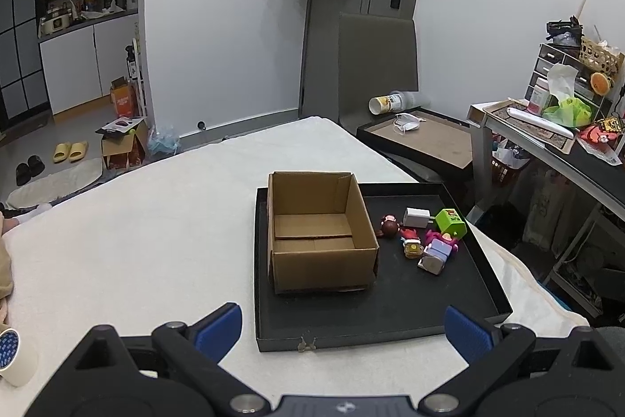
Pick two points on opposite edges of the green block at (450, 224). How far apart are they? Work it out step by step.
Physical span ≈ 6.8 cm
Edges: (439, 210), (461, 237)
Span in the image = √((461 − 439)² + (237 − 210)²) = 35 px
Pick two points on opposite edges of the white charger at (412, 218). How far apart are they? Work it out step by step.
Physical span ≈ 5.7 cm
Edges: (402, 217), (430, 220)
Span in the image = √((430 − 402)² + (220 − 217)²) = 28 px
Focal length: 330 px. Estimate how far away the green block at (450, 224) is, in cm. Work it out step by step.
Depth = focal length × physical span / span in the image = 330 × 6.8 / 35 = 64.1 cm
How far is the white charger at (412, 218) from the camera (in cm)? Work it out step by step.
Depth = focal length × physical span / span in the image = 330 × 5.7 / 28 = 67.2 cm
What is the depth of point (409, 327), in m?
0.49
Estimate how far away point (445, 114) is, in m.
1.21
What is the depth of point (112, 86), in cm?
168.0
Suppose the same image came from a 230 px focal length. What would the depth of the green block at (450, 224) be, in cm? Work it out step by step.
Depth = focal length × physical span / span in the image = 230 × 6.8 / 35 = 44.7 cm
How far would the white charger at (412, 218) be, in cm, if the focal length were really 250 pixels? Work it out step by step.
Depth = focal length × physical span / span in the image = 250 × 5.7 / 28 = 50.9 cm
